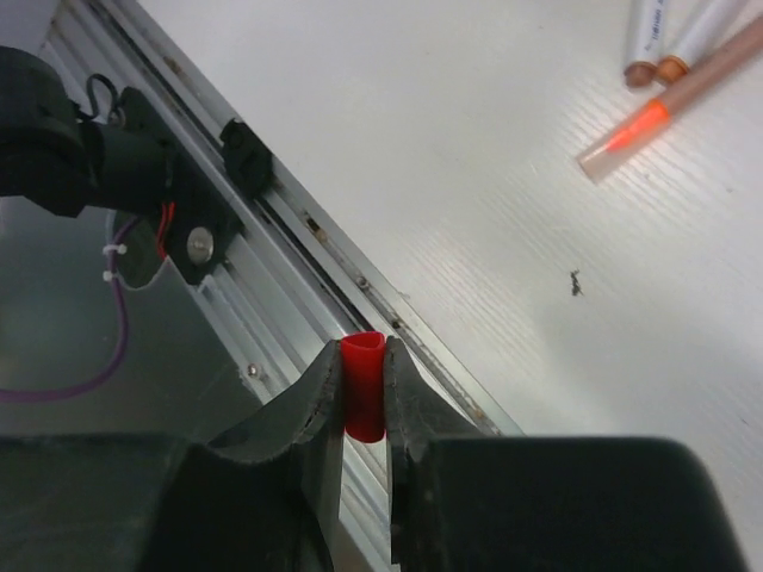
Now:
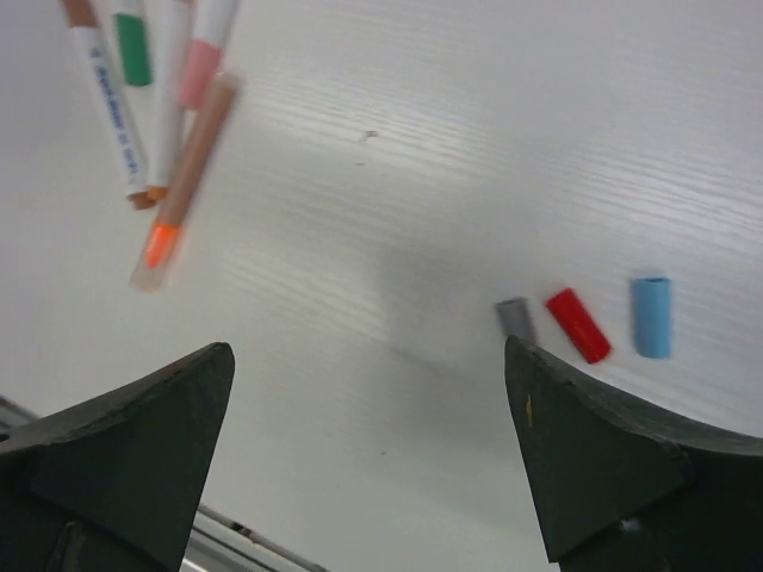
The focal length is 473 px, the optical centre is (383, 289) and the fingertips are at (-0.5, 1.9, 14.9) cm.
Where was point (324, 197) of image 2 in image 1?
out of view
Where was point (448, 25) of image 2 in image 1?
out of view
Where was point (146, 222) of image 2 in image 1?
[637, 100]
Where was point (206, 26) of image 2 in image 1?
out of view
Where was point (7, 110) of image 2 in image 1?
out of view
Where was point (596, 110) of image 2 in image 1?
out of view
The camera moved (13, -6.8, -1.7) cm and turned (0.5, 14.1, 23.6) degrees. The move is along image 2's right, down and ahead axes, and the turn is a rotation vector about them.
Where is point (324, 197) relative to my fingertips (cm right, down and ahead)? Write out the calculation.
Match in image 1: out of view, so can't triangulate
Estimated depth ≈ 21.5 cm
Right of the camera = (x − centre x) × depth ÷ focal length = (324 − 383) × 21.5 ÷ 473 = -2.7 cm
Down from the camera = (y − centre y) × depth ÷ focal length = (197 − 289) × 21.5 ÷ 473 = -4.2 cm
Offset = (right, down, depth) − fingertips = (-2.7, -4.2, 21.5) − (-0.5, 1.9, 14.9) = (-2.2, -6.1, 6.6) cm
Between the fingers? no
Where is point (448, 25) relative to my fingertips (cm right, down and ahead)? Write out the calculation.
Match in image 1: out of view, so can't triangulate
Estimated depth ≈ 18.6 cm
Right of the camera = (x − centre x) × depth ÷ focal length = (448 − 383) × 18.6 ÷ 473 = 2.6 cm
Down from the camera = (y − centre y) × depth ÷ focal length = (25 − 289) × 18.6 ÷ 473 = -10.4 cm
Offset = (right, down, depth) − fingertips = (2.6, -10.4, 18.6) − (-0.5, 1.9, 14.9) = (3.1, -12.3, 3.7) cm
Between the fingers? no
